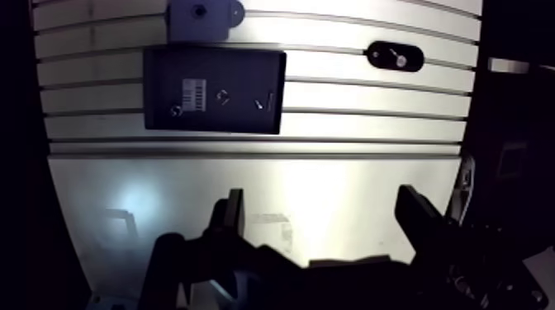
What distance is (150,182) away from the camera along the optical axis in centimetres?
52.1

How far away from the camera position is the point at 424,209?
13.6 cm

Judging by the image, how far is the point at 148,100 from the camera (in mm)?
445

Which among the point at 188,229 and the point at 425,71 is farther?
the point at 188,229

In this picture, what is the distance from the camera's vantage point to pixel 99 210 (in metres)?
0.54

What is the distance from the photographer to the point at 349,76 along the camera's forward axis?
482 millimetres

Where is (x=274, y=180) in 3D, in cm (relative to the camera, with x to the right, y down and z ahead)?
(1.5, 3.7, 53.7)

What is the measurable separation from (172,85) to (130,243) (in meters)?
0.33

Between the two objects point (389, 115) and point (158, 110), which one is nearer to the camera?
point (158, 110)

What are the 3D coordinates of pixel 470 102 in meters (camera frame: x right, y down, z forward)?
(0.399, -0.109, 0.517)

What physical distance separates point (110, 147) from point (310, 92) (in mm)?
351

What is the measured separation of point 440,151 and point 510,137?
1690 mm

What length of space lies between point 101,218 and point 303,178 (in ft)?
1.28

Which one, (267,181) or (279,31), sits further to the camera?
(267,181)

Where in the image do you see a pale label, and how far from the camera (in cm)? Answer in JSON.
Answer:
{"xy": [195, 89], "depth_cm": 46.8}

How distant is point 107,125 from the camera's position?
1.598ft

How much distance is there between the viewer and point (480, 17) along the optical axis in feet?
1.47

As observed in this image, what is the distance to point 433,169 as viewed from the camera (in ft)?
1.79
